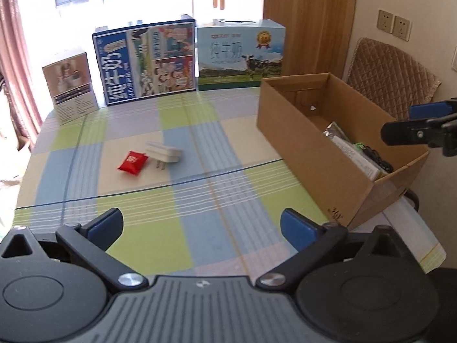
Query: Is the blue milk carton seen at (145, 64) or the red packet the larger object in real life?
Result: The blue milk carton
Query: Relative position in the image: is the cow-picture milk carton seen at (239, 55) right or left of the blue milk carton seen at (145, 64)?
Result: Right
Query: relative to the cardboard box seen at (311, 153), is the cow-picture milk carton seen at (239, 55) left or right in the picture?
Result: Left
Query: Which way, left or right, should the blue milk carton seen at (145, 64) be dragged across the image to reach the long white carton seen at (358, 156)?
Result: Right
